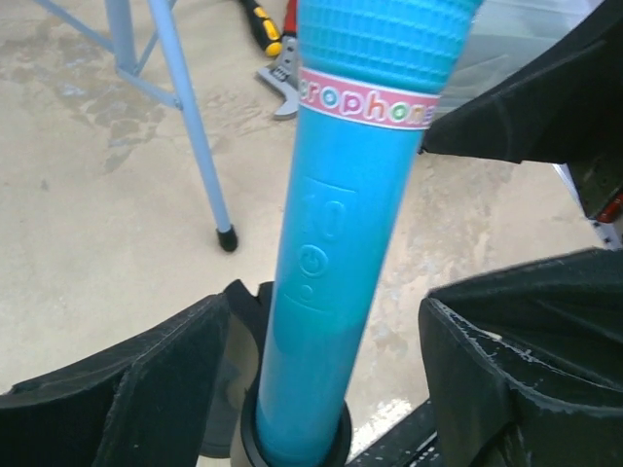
(1) What's nearer the camera in this picture, the point at (609, 219) or the point at (319, 421)?
Solution: the point at (319, 421)
(2) How far does the point at (471, 139) lie from the point of view of this shot, in inches? Round it.
Solution: 8 in
(3) If I'm looking through this camera, how far away is the point at (60, 76), in inches? Round it.
Solution: 18 in
(4) The point at (378, 343) — depth, in inches? Round it.
Solution: 18 in
(5) depth from camera for the point at (118, 89)
Give it in inches. Round it.
Solution: 18 in
(6) Please tell me the depth of the point at (209, 55) as seen from the camera. Give it in inches. Round it.
Solution: 20 in
(7) If I drew a straight line from the point at (209, 55) to the point at (319, 421), how long would it be, in inches? Round it.
Solution: 19 in
